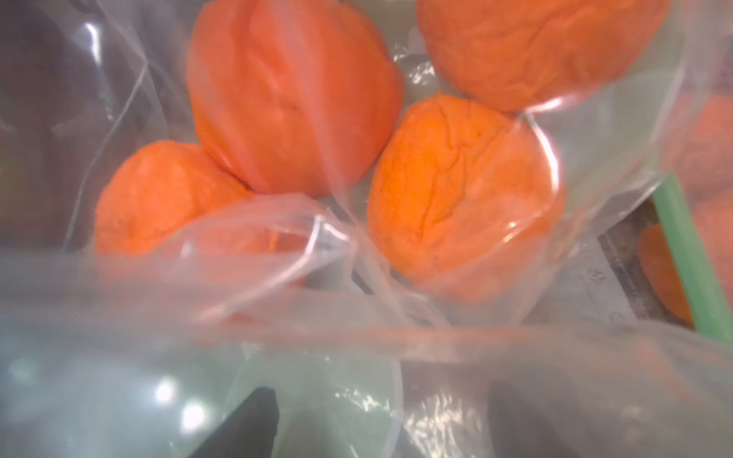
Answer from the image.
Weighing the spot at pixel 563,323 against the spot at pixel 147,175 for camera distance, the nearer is the spot at pixel 147,175.
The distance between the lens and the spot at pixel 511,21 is 8.1 cm.
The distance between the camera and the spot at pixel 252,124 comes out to 9.9 cm.
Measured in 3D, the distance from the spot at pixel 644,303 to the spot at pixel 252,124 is 22.6 cm.
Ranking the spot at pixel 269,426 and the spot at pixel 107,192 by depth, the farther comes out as the spot at pixel 107,192.
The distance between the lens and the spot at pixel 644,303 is 16.4 cm.
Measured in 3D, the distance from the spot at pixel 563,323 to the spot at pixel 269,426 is 15.6 cm.
